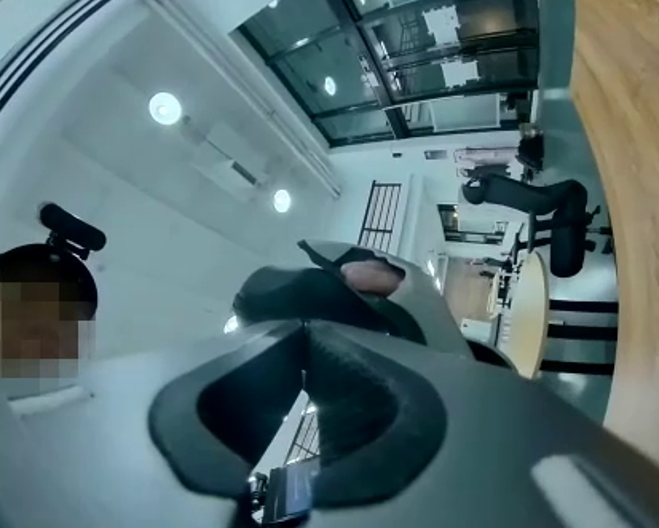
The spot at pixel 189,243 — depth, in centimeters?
394.7 centimeters
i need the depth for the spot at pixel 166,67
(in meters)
2.273 meters
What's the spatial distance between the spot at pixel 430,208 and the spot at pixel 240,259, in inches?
170.2 inches
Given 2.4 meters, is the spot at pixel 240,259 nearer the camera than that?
no
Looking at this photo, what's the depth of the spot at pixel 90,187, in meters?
2.400 meters
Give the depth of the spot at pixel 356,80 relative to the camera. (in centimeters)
304.3 centimeters
